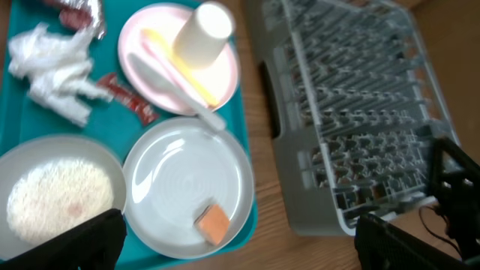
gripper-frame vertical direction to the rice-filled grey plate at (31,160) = down
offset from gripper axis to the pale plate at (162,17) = 12.1 cm left, 7.1 cm up
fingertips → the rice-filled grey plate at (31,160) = 27.4 cm
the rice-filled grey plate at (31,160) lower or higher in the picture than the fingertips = higher
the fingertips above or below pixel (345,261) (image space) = above
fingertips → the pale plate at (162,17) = 37.4 cm
